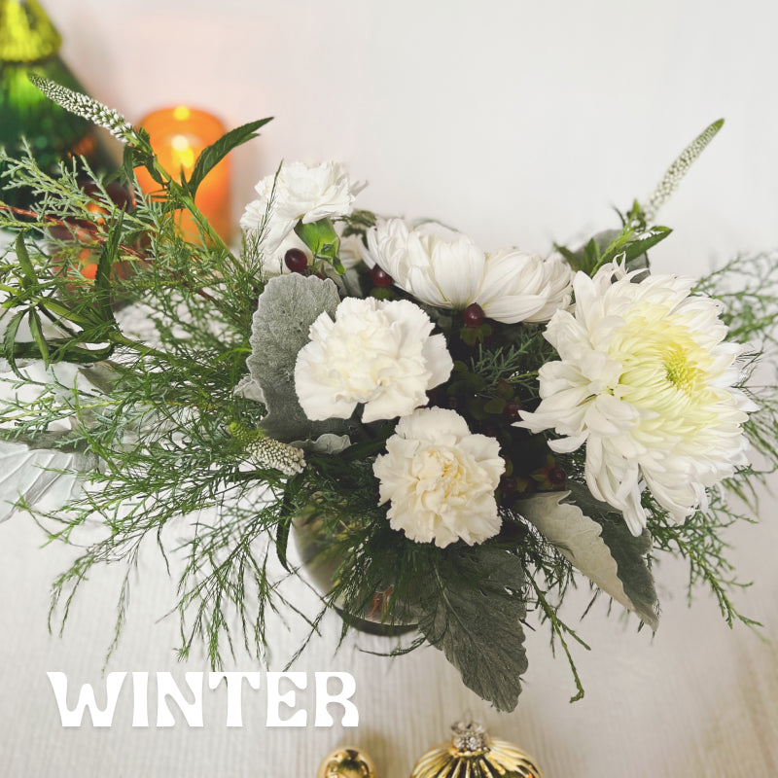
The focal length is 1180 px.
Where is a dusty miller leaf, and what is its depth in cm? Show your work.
Location: (282, 351)
Endpoints: (284, 441), (290, 273)
Size in the image = sqrt((290 - 284)^2 + (441 - 273)^2) = 168 px
Physical size ≈ 7.1 cm
Distance from the camera = focal length * physical size / size in the image = 1180 * 7.1 / 168 = 49.9 cm
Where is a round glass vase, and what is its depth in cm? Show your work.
Location: (327, 569)
Endpoints: (294, 518), (387, 636)
Size in the image = sqrt((387 - 294)^2 + (636 - 518)^2) = 150 px
Physical size ≈ 7.6 cm
Distance from the camera = focal length * physical size / size in the image = 1180 * 7.6 / 150 = 59.8 cm
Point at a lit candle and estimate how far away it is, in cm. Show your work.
Location: (183, 155)
Endpoints: (166, 108), (225, 240)
Size in the image = sqrt((225 - 166)^2 + (240 - 108)^2) = 145 px
Physical size ≈ 11.3 cm
Distance from the camera = focal length * physical size / size in the image = 1180 * 11.3 / 145 = 92.0 cm
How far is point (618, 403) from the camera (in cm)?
47.4
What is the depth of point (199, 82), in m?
0.962
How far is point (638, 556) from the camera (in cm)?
52.5
